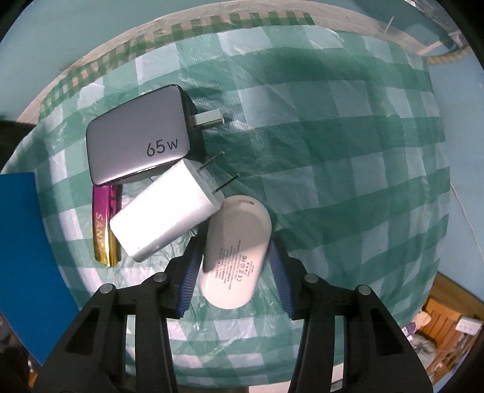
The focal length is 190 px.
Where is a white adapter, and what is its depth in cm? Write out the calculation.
Location: (185, 195)
Opposite edges: (150, 184), (185, 232)
Size in pixels = √((185 - 150)² + (232 - 184)²) = 59 px
Real size ≈ 2.5 cm
Distance = focal length × real size / size in pixels = 190 × 2.5 / 59 = 8.1 cm
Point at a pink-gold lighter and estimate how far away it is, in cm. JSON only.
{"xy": [106, 197], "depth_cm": 11.4}
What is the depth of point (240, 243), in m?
0.101
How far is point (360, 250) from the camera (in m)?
0.123
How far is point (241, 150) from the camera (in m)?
0.117
